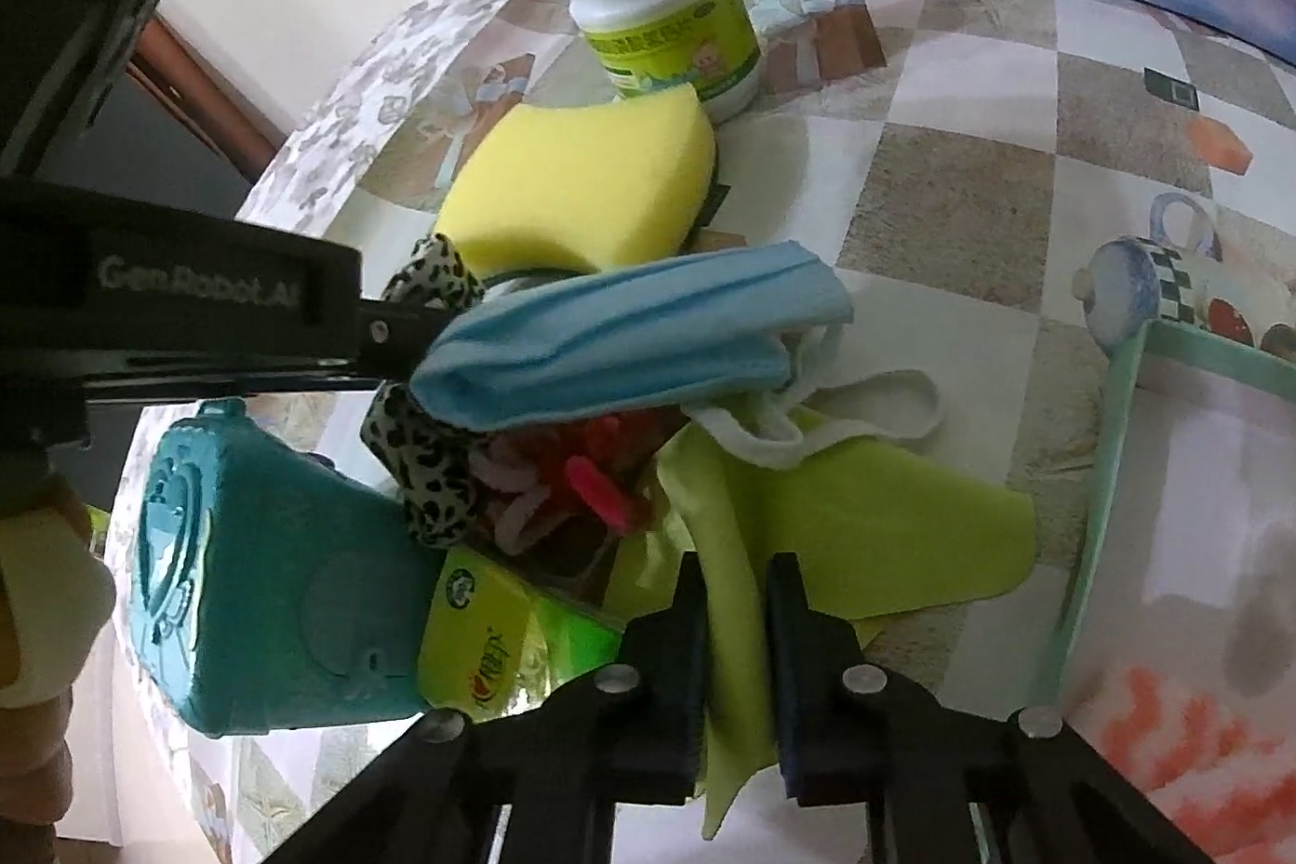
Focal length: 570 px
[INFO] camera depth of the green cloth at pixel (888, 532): 12.7 cm
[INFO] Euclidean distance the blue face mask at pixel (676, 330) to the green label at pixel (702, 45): 12.4 cm
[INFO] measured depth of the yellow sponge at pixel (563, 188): 17.1 cm
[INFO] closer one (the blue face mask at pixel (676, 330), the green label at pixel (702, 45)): The blue face mask
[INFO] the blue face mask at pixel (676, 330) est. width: 2.9 cm
